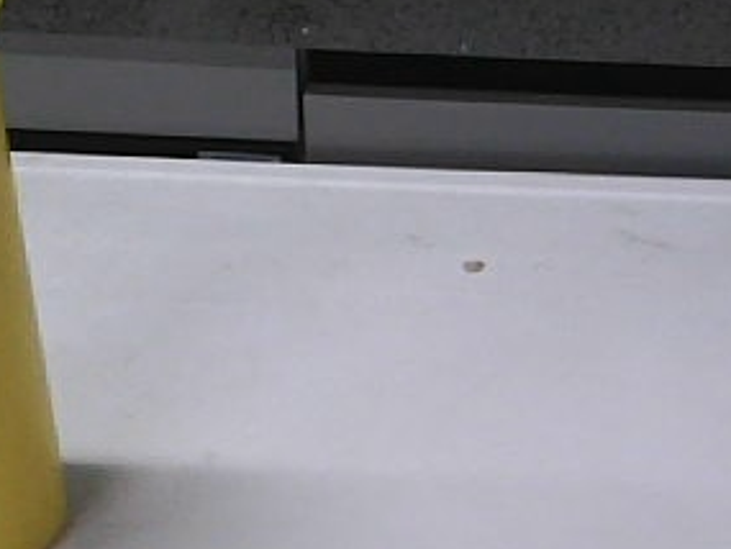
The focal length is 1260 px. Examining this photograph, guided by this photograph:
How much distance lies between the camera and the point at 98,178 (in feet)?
1.87

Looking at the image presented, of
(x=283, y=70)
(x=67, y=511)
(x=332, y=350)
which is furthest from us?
(x=283, y=70)

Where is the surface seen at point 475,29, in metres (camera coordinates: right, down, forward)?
(0.047, -0.104, 0.538)

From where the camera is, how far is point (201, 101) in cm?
59.1

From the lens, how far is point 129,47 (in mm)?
579

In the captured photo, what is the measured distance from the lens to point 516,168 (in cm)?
58.7

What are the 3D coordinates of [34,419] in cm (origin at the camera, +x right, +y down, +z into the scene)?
(-8.8, 3.9, 34.2)

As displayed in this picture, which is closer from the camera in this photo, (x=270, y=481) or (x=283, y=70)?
(x=270, y=481)

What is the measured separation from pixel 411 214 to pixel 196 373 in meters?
0.14

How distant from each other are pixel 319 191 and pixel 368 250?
0.188 feet

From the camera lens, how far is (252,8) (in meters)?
0.55

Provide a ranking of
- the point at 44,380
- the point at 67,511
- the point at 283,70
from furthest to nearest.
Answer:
1. the point at 283,70
2. the point at 67,511
3. the point at 44,380

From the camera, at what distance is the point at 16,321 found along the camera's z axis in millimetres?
325

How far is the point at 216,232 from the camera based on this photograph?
1.732ft

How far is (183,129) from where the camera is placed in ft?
1.96

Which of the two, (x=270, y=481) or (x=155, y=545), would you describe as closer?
(x=155, y=545)

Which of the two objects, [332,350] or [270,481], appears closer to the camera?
[270,481]

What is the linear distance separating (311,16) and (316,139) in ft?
0.22

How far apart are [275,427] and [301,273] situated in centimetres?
10.1

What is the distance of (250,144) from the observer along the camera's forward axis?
0.60m

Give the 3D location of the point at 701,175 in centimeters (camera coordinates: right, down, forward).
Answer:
(15.6, -4.6, 57.9)

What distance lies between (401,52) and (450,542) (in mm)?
288

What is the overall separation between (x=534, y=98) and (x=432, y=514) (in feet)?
0.84
